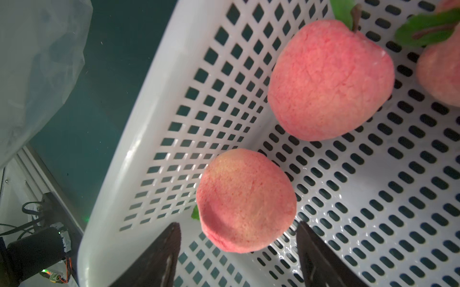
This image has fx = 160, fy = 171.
Q: From the white perforated basket at x=374, y=180, is the gripper toward the right or left edge of the image?
A: left
Q: Image-space vertical direction of the white perforated basket at x=374, y=180 relative to the green leaf at x=425, y=29: up or down?
A: down
Q: with the green leaf at x=425, y=29 stationary, does the gripper need to move left to line up with it? Write 1 for yes and 0 for no.
A: 0
Q: Looking at this image, if the gripper moves 9 centimetres forward, will the fingertips travel beyond the white perforated basket at x=374, y=180? Write 1 for yes and 0 for no.
A: 1
